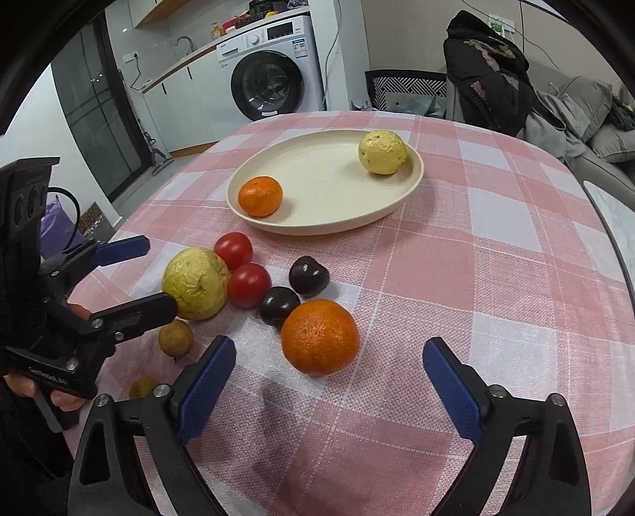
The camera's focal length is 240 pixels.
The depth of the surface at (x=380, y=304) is 150 mm.
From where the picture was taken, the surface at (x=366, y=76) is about 1141 mm away.
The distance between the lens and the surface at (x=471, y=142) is 284 mm.
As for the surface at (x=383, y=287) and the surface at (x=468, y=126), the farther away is the surface at (x=468, y=126).
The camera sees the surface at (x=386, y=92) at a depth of 1250 mm.
